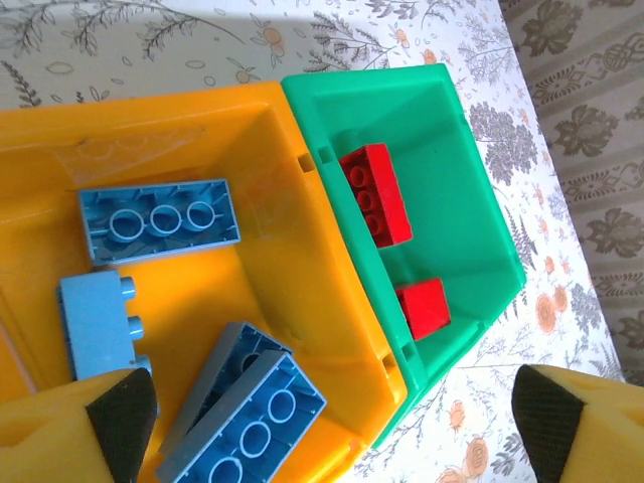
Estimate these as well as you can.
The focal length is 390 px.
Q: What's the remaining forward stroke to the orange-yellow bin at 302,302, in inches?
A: 3.2 in along the approach axis.
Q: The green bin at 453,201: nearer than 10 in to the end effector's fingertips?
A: Yes
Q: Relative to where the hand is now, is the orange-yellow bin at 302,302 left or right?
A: I'm going with left.
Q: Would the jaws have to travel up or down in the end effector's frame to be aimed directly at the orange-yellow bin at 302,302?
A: You'd move down.
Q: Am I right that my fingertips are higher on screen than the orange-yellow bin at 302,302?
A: No.
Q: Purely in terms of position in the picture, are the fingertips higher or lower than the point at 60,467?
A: The fingertips are higher in the picture.
